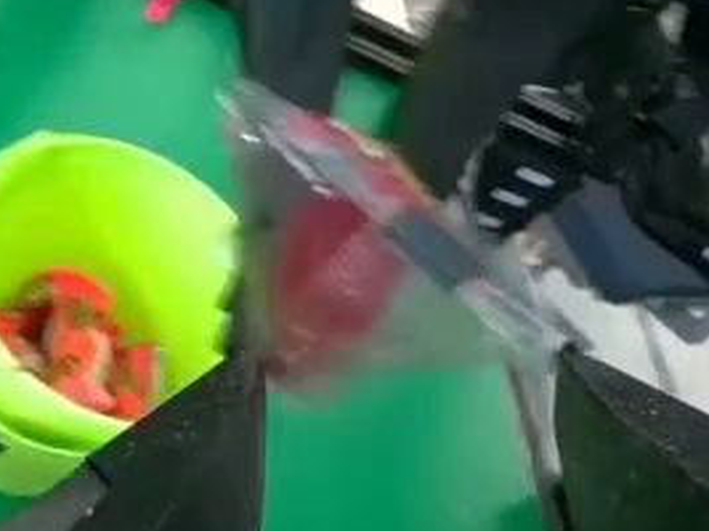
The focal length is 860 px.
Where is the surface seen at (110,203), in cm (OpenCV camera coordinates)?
(-12.0, -3.1, 42.0)

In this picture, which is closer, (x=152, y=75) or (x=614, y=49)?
(x=614, y=49)

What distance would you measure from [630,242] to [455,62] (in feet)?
5.425

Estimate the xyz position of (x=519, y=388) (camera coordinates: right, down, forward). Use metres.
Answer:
(0.129, 0.097, 0.684)

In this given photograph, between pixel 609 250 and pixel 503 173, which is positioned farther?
pixel 609 250

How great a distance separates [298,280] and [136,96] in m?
0.529

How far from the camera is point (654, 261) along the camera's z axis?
5.515 feet

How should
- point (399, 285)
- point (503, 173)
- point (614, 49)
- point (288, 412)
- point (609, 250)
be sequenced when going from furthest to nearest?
1. point (609, 250)
2. point (503, 173)
3. point (288, 412)
4. point (614, 49)
5. point (399, 285)

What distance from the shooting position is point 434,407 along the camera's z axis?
2.008 ft

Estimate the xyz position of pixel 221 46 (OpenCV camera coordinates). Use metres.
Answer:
(-0.109, -0.179, 0.695)

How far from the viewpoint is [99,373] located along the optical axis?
369 mm

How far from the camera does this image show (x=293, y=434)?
20.49 inches

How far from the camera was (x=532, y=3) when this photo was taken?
115mm

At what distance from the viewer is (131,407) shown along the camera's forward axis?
0.413m

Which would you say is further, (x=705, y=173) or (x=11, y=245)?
(x=705, y=173)

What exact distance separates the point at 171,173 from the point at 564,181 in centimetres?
65.4

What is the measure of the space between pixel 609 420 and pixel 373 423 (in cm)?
48.6

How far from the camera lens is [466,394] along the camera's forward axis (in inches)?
25.21

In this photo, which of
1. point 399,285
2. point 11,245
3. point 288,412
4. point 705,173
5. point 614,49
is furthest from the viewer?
point 705,173

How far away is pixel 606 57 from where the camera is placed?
0.450 ft

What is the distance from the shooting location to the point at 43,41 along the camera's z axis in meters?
0.574

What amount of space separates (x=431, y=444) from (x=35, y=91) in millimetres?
350
